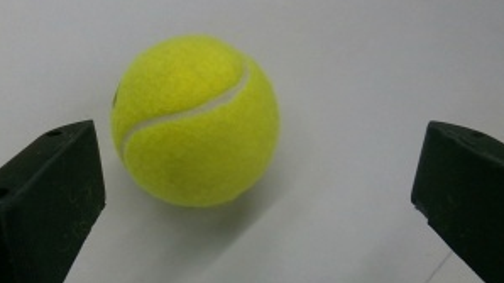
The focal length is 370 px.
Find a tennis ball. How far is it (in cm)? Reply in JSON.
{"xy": [193, 116], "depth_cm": 11.8}
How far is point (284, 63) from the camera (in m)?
0.21
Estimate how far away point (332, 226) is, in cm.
17.0
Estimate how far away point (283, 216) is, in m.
0.17
